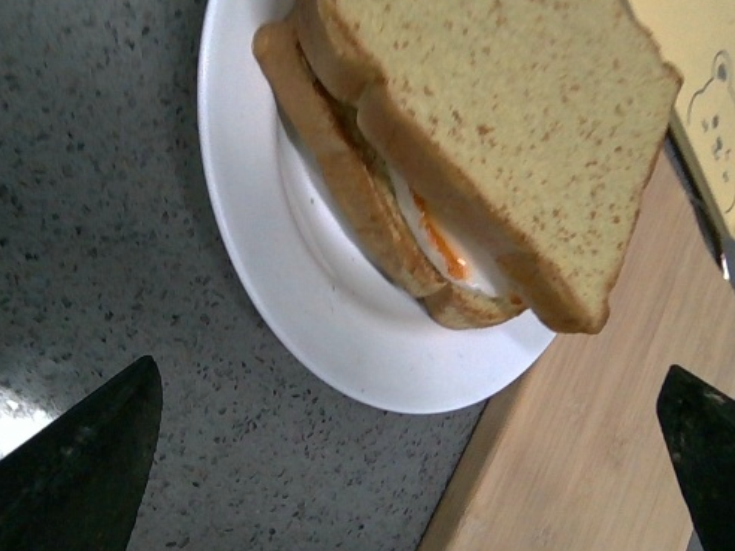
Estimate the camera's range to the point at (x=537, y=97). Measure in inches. 7 in
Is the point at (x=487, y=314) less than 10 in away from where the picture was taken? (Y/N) Y
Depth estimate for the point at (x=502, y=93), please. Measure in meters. 0.16 m
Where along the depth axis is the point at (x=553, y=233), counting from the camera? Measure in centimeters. 18 cm
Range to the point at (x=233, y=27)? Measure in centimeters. 15 cm
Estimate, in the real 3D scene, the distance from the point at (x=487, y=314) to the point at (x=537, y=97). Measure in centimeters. 8 cm
